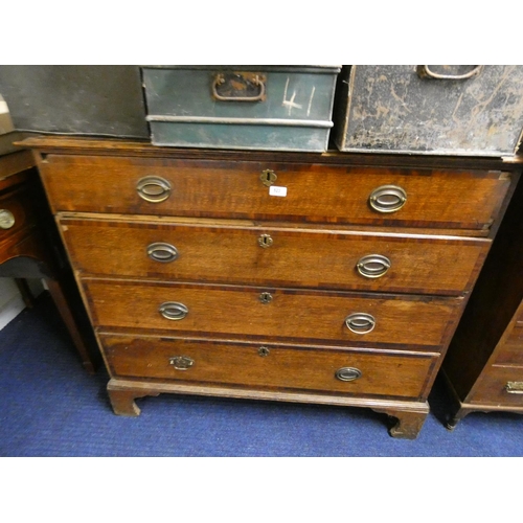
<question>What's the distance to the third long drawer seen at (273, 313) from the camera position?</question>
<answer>1.131 m</answer>
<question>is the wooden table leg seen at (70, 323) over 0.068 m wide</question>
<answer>No</answer>
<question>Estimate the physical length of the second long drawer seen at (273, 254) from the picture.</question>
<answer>0.961 m</answer>
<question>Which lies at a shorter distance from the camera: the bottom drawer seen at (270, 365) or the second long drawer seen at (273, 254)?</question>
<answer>The second long drawer</answer>
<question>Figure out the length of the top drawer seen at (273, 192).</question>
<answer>0.991 m</answer>
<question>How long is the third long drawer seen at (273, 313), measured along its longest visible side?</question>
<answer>0.929 m</answer>
